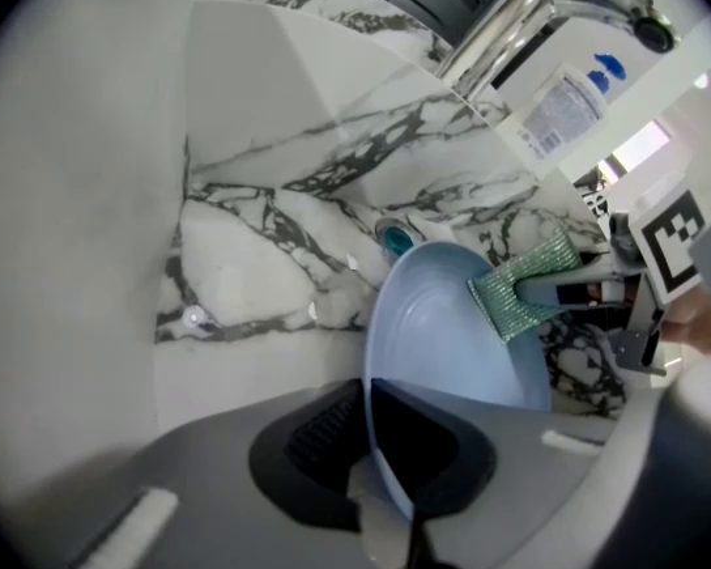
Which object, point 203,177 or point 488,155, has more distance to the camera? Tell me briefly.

Point 488,155 is further.

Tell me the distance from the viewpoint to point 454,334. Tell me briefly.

About 16.7 centimetres from the camera.

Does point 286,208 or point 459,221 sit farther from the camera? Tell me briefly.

My answer is point 459,221.

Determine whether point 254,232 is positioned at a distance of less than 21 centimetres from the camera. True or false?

True

